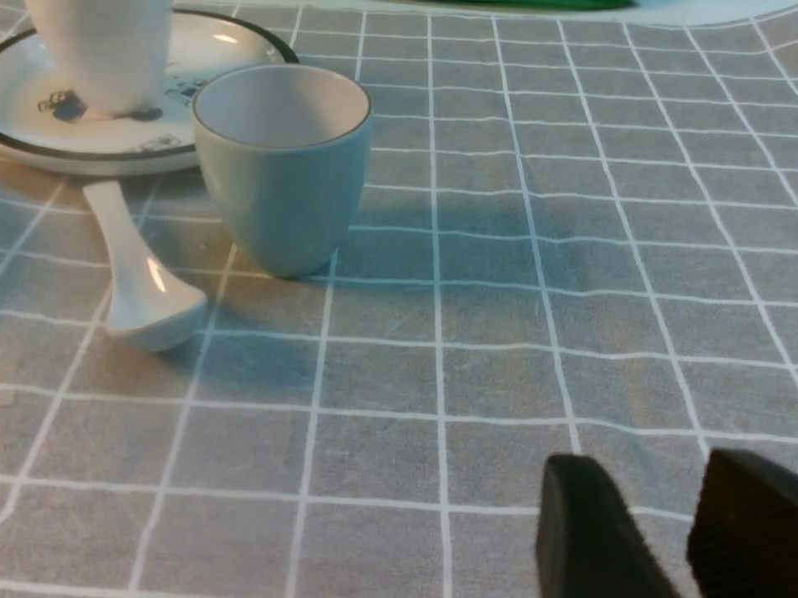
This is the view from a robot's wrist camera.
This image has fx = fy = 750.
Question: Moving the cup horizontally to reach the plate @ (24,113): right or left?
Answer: Left

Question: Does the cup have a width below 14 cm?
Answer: Yes

